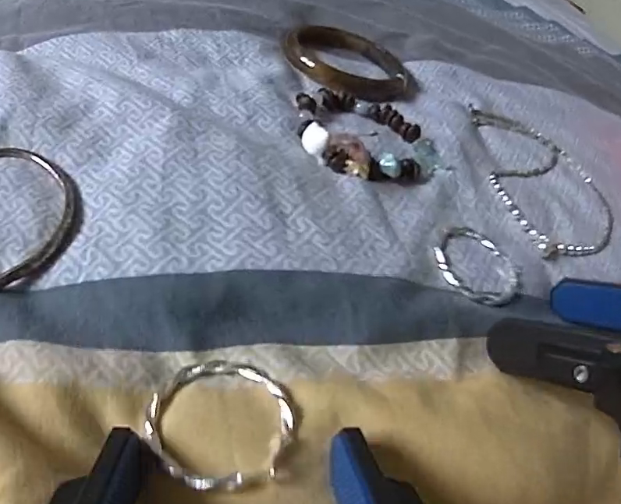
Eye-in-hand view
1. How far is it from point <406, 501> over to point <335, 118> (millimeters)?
~181 mm.
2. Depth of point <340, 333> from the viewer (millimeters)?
~144 mm.
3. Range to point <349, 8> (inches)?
~13.3 in.
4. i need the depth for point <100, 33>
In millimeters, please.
~240 mm.
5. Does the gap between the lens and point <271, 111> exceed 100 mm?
Yes.
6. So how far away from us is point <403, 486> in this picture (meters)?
~0.090 m.
